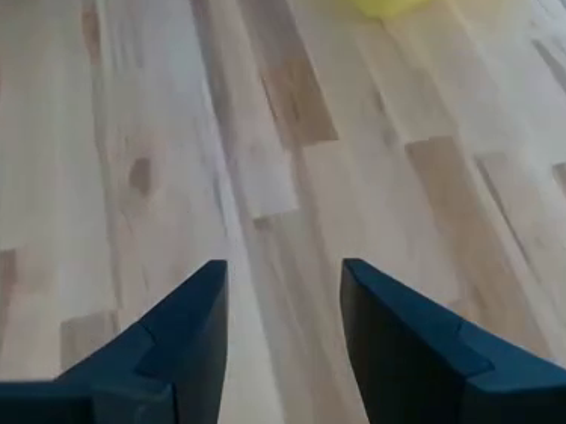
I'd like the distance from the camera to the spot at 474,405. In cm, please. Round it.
Close to 6 cm.
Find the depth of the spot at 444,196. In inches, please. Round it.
Maybe 14 in.
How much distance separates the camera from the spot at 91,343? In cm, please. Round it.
Estimated at 31 cm.
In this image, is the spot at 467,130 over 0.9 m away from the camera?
no
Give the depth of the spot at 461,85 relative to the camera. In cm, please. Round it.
It's about 40 cm away.
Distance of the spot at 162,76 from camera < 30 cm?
no
